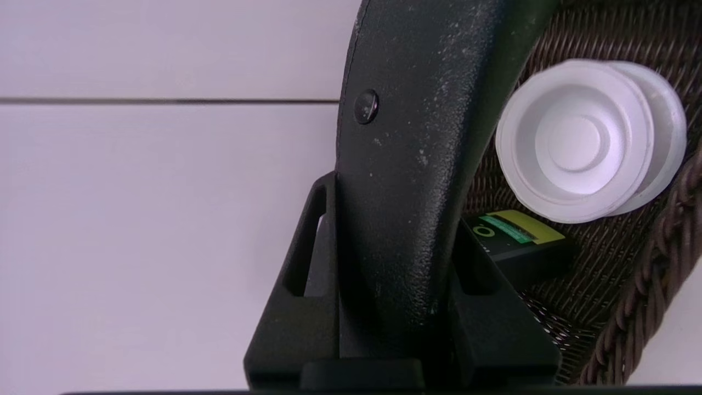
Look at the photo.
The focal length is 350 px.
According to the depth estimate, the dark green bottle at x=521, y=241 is 25.3 cm from the camera.
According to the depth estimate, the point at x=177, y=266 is 27.1 cm from the camera.
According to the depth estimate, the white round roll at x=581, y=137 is 23.2 cm from the camera.
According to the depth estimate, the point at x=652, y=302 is 15.4 cm from the camera.
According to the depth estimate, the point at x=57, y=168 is 21.7 cm from the camera.
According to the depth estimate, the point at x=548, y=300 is 29.3 cm from the camera.
